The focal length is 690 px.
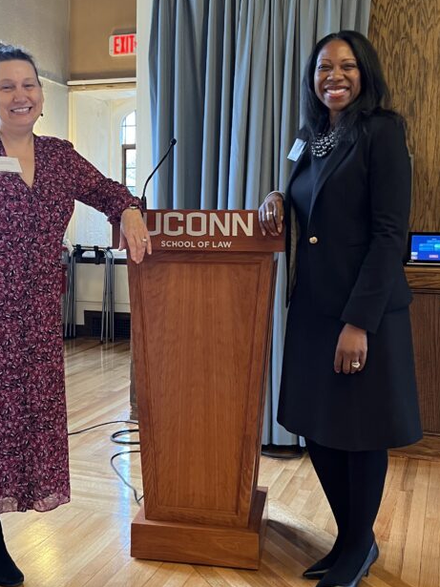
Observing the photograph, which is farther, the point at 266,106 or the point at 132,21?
the point at 132,21

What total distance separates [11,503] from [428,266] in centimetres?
215

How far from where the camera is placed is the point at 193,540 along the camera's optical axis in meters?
2.13

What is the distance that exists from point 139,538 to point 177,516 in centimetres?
13

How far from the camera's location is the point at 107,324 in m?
6.30

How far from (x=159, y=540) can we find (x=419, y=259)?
1887mm

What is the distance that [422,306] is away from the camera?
10.6 ft

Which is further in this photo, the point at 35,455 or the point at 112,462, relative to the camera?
the point at 112,462

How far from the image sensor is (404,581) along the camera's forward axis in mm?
2095

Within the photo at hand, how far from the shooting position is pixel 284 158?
3.25 metres

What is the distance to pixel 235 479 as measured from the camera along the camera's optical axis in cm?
211

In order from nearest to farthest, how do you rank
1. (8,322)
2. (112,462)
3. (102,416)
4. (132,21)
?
(8,322) → (112,462) → (102,416) → (132,21)

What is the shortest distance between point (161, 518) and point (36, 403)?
1.99ft

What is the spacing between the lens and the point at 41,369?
72.6 inches

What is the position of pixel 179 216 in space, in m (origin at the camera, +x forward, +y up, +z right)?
(2.00, 0.23, -0.12)

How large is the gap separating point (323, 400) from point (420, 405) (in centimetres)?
158

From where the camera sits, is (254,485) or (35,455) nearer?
(35,455)

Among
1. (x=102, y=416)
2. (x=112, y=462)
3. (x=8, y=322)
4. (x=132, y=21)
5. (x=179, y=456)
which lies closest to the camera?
(x=8, y=322)

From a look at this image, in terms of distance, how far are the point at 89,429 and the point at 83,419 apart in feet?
0.69

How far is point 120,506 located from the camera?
8.51 feet

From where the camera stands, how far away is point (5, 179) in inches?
69.8

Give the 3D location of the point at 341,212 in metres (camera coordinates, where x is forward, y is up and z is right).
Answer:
(1.86, 0.22, 0.32)

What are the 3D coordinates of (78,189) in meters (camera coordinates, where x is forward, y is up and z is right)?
(1.95, 0.30, -0.41)
